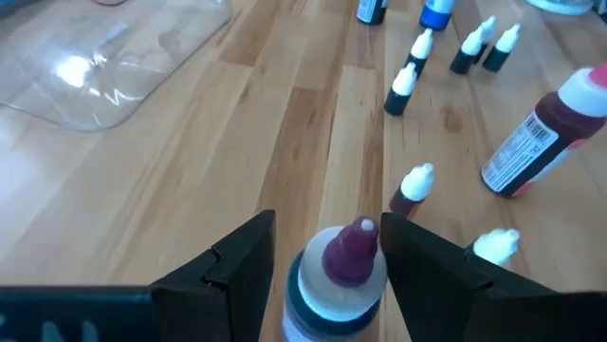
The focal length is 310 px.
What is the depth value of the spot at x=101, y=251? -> 0.186 m
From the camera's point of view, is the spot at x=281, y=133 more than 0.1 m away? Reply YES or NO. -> YES
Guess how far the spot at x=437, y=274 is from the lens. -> 0.071 m
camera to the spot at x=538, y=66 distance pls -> 0.358 m
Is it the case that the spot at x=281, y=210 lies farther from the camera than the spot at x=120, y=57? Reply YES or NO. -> NO
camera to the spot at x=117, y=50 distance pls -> 0.306 m
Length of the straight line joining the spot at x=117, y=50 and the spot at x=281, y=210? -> 0.246 m
